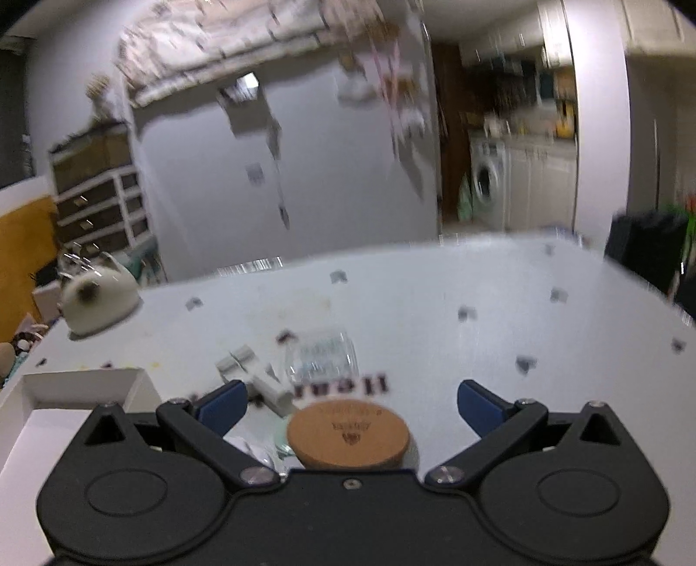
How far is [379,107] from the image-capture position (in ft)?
3.258

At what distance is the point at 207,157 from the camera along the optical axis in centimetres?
101.7

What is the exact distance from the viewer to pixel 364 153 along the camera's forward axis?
1079 millimetres

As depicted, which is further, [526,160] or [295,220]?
[526,160]

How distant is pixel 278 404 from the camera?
0.944 ft

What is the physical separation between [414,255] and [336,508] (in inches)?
22.24

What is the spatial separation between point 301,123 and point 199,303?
2.620 feet

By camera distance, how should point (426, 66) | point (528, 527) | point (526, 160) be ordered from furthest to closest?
1. point (526, 160)
2. point (426, 66)
3. point (528, 527)

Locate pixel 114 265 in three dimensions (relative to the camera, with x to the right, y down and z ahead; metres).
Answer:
(-0.451, -0.068, 0.480)

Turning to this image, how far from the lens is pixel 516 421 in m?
0.073

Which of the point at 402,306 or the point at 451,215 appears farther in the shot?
the point at 451,215

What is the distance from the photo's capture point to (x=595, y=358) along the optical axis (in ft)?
0.971

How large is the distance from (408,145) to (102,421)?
1202 millimetres

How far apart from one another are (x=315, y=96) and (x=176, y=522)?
1.191 m

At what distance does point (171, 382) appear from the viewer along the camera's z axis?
13.62 inches

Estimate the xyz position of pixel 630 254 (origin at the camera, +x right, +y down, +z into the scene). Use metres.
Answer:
(0.530, -0.091, 0.454)

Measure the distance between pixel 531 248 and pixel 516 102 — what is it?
9.371ft

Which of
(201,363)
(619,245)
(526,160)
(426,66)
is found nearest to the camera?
(201,363)

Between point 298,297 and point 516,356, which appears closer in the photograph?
point 516,356

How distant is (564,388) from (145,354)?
534mm

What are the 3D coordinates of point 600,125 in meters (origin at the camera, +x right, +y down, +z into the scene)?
(1.318, -0.952, 1.169)

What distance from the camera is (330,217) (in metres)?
1.181

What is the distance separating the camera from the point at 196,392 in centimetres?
32.8
